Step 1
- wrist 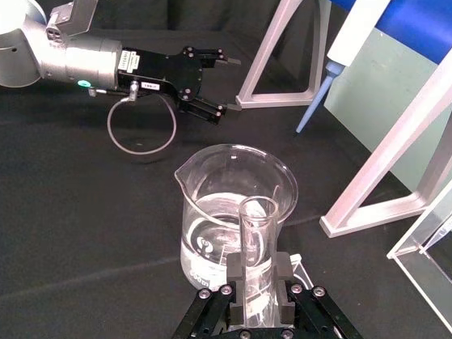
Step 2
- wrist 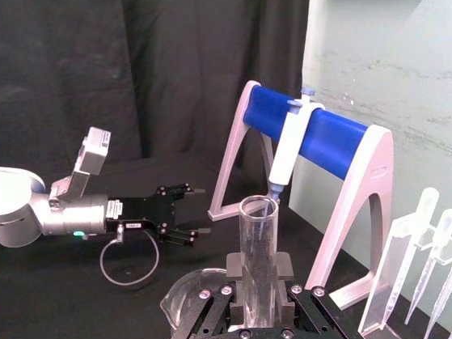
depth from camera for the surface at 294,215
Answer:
roughly 0.683m
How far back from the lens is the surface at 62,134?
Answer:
roughly 0.784m
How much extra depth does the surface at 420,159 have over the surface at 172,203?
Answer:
roughly 0.213m
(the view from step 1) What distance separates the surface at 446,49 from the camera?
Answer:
roughly 0.270m
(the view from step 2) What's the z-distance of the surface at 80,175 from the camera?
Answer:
roughly 0.382m
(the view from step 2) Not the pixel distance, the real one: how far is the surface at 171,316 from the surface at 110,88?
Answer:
roughly 0.619m
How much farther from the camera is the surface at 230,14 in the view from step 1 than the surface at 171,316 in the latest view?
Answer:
0.478m
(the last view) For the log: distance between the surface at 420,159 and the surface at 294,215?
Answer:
roughly 0.320m
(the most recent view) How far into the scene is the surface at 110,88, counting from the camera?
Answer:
roughly 0.779m
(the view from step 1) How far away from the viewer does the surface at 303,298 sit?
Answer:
roughly 0.137m
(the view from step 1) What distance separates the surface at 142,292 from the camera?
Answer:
roughly 0.302m
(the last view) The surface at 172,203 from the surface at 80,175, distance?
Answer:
roughly 0.154m
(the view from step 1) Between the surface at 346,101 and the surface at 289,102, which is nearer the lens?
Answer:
the surface at 289,102
